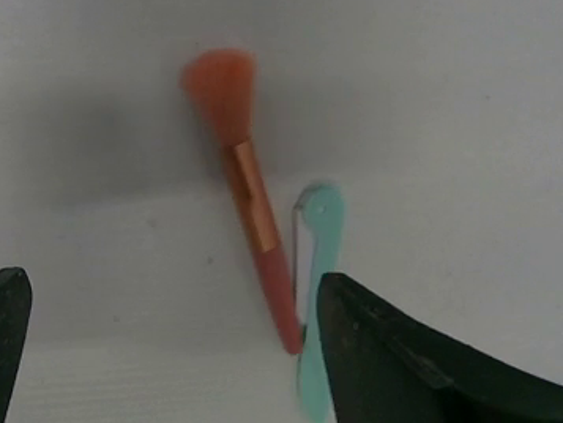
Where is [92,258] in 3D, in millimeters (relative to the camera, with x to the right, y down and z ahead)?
(-63, 16, 200)

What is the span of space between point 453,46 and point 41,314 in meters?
0.164

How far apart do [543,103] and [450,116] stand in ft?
0.116

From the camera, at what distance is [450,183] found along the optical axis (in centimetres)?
23.0

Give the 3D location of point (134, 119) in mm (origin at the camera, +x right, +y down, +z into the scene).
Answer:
(-45, -29, 187)

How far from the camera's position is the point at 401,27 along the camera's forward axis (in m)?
0.201

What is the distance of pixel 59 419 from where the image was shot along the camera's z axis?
8.70 inches

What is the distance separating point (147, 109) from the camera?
0.186 metres

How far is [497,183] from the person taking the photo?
0.236 m

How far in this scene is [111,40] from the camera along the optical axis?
176mm

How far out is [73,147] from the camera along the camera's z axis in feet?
0.604

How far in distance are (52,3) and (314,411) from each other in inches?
7.19

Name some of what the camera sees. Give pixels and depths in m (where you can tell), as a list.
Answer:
- teal stick [316,297]
- orange-pink brush [242,196]: 0.203 m

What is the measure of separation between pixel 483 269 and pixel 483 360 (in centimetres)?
16.2

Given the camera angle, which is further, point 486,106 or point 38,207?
point 486,106

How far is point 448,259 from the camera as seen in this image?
0.798 ft

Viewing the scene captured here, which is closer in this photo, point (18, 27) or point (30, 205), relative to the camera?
point (18, 27)

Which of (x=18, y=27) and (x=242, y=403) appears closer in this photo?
(x=18, y=27)
